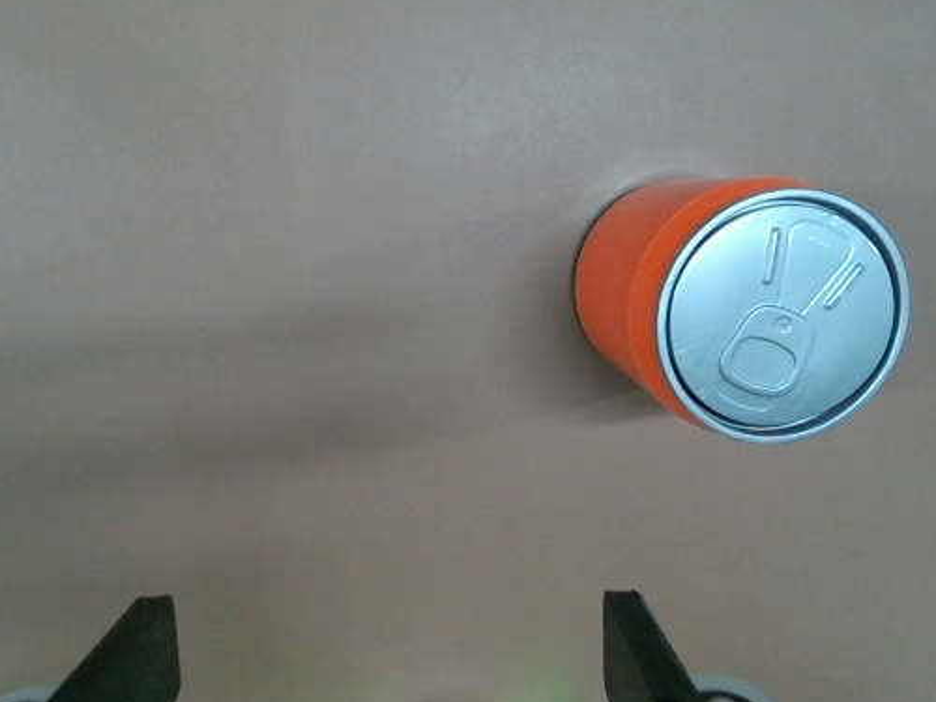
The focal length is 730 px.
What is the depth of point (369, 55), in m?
0.610
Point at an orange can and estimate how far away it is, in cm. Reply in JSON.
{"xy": [747, 298], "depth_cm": 45.9}
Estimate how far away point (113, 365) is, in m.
0.661
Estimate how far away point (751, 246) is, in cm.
45.3
